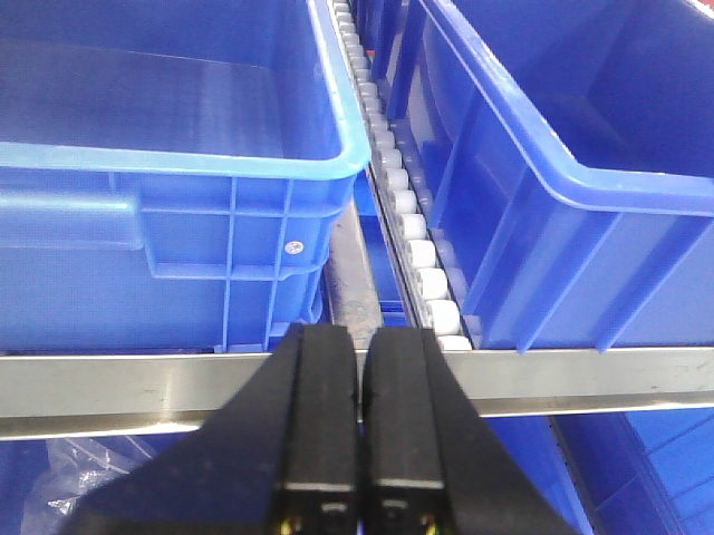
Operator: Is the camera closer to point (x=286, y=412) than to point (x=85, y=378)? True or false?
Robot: true
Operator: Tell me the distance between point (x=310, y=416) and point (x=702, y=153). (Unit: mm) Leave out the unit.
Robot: 633
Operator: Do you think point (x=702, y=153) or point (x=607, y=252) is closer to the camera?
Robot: point (x=607, y=252)
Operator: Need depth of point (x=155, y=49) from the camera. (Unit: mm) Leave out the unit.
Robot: 608
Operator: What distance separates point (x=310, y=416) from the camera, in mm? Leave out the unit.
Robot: 91
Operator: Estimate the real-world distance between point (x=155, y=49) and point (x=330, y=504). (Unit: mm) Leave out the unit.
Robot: 623
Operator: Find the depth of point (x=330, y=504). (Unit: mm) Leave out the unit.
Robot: 75
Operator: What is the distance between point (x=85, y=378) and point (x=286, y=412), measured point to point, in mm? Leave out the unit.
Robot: 298
